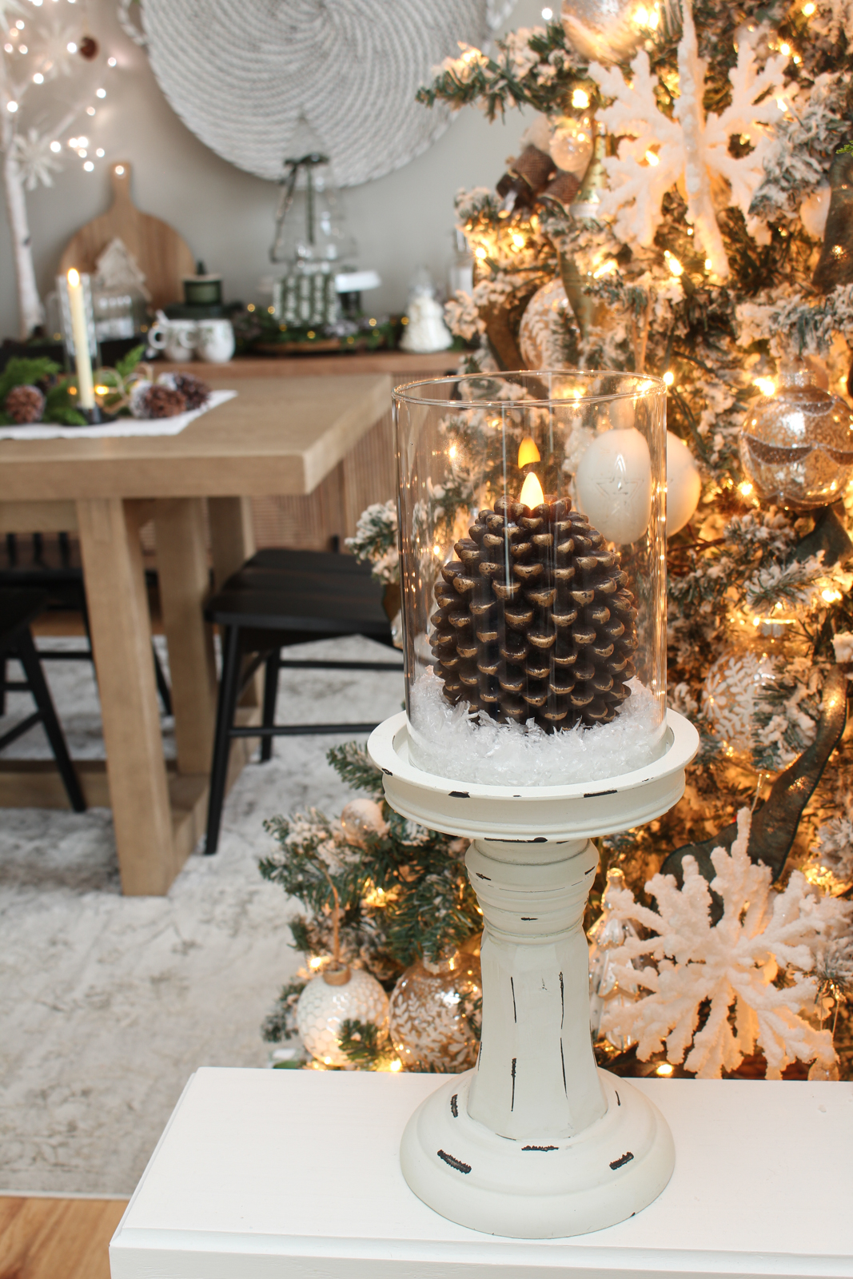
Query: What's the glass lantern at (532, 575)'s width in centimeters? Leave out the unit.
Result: 15.6
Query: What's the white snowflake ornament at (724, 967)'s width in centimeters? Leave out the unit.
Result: 14.7
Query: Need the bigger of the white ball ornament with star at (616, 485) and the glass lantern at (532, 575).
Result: glass lantern
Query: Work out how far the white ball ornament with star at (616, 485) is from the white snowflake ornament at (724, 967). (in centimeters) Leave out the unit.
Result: 44.3
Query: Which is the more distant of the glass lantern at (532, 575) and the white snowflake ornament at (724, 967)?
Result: white snowflake ornament
